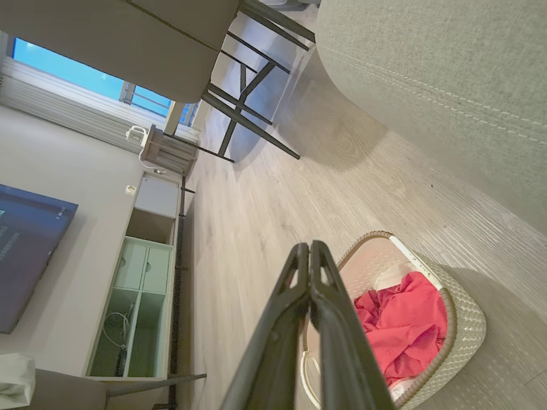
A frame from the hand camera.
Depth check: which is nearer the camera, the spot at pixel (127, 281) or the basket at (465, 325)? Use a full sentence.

Between the spot at pixel (127, 281) and the basket at (465, 325), the one that comes first in depth is the basket at (465, 325).

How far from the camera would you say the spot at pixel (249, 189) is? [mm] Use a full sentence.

The depth of the spot at pixel (249, 189) is 1533 millimeters.

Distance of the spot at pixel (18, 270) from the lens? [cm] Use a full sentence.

Measured from the camera, the spot at pixel (18, 270) is 190.8 centimeters away.

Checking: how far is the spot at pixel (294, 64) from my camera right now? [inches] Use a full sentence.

The distance between the lens and the spot at pixel (294, 64) is 57.6 inches.

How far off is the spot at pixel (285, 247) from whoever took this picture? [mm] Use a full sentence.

The spot at pixel (285, 247) is at a depth of 1015 millimeters.

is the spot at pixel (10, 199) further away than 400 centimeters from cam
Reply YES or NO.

NO

